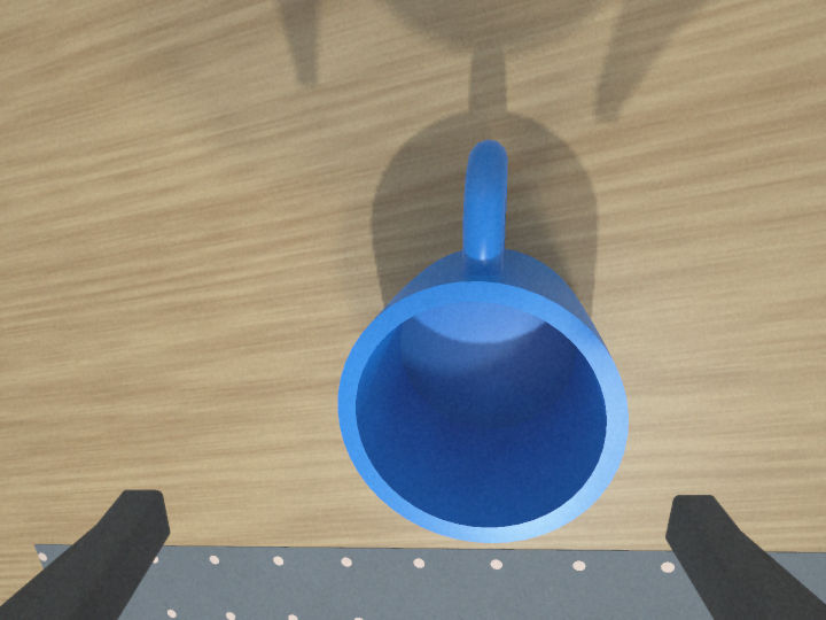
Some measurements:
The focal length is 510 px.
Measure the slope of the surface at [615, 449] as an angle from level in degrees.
Approx. 0 degrees.

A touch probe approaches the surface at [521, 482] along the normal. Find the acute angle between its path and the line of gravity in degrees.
Approx. 89 degrees.

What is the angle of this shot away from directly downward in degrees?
Approx. 19 degrees.

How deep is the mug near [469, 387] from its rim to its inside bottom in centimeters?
Approx. 5.1 cm.

